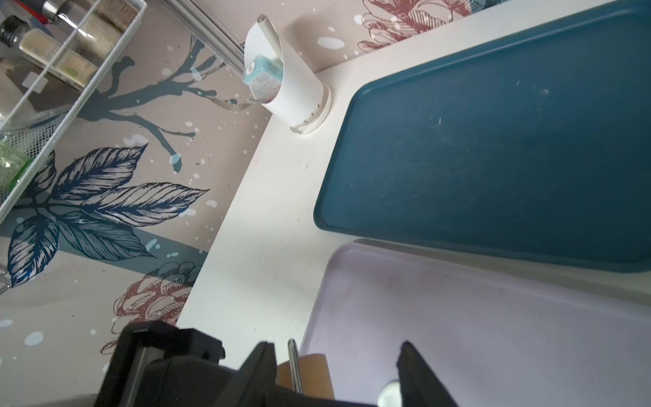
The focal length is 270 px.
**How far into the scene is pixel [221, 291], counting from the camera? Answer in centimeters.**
about 54.2 centimeters

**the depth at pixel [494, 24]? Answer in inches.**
about 14.7 inches

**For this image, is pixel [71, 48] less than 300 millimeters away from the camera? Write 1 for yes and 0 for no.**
0

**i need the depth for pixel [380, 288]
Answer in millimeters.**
about 321 millimeters

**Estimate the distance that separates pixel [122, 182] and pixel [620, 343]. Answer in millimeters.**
about 778 millimeters

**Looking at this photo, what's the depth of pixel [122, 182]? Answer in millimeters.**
about 594 millimeters

